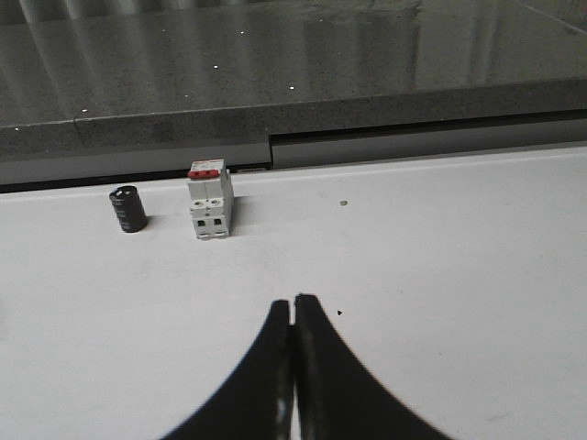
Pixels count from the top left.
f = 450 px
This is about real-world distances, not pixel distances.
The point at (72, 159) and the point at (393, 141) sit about 0.419 m from each other.
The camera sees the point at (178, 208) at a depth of 0.548 m.
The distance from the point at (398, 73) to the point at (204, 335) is 0.408 m.
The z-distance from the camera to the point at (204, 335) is 0.384 m.
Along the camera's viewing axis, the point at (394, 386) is 0.331 m out.
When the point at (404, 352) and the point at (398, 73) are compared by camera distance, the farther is the point at (398, 73).
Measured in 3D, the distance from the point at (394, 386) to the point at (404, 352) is 0.032 m.
